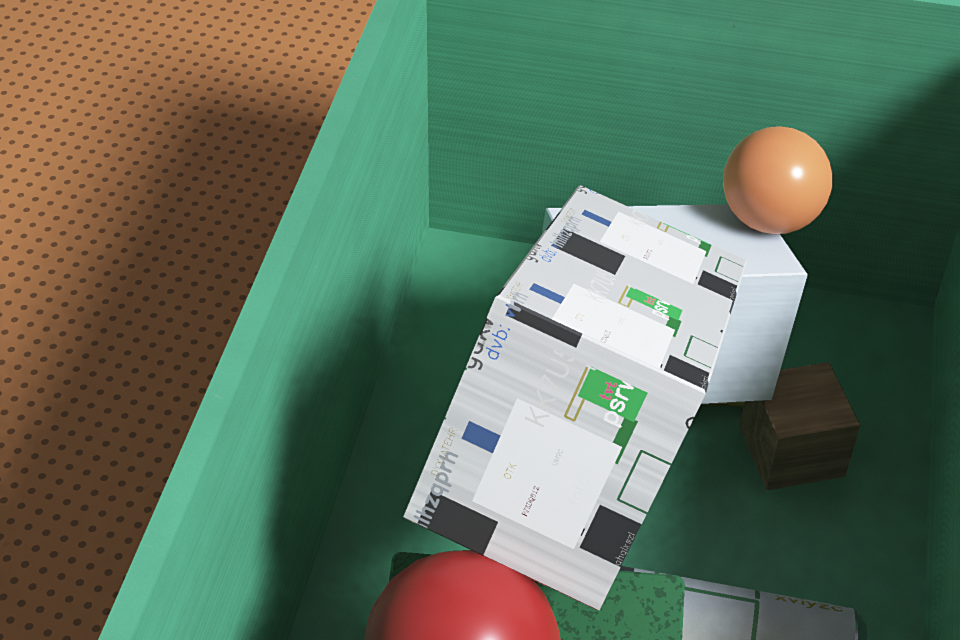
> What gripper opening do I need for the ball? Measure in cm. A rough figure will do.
4 centimetres.
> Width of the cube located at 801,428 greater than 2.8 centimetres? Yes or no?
Yes.
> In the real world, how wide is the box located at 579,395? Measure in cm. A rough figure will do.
7 centimetres.
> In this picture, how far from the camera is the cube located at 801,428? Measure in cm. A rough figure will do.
67 centimetres.
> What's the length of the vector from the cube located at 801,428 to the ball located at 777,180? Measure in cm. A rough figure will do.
11 centimetres.
